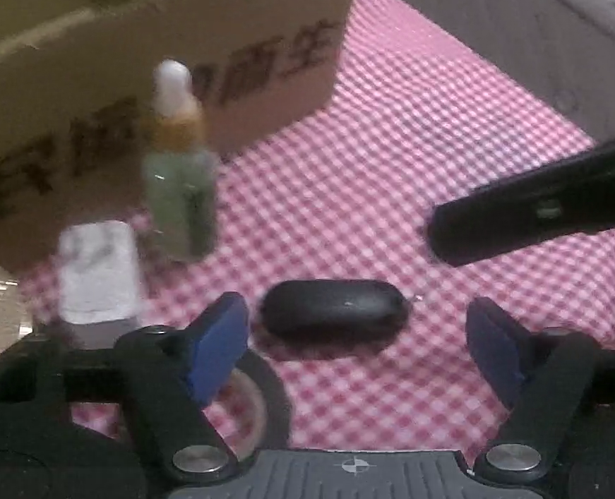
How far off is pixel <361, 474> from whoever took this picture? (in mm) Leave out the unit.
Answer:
63
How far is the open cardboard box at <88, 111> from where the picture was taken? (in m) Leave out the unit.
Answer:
0.190
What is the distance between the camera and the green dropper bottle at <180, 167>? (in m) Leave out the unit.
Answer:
0.198
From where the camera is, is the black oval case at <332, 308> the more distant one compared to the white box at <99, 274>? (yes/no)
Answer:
yes
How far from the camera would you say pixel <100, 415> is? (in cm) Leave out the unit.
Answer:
18.5
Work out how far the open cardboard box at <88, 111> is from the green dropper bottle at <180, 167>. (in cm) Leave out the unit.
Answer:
4.4
